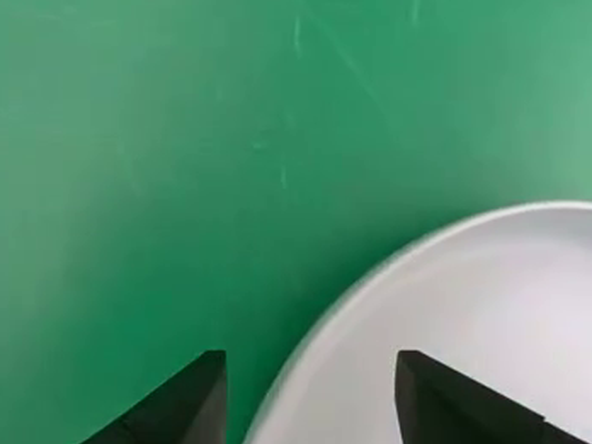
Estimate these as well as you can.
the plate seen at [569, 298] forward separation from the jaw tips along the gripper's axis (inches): 2
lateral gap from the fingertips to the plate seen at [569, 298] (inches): right: 3
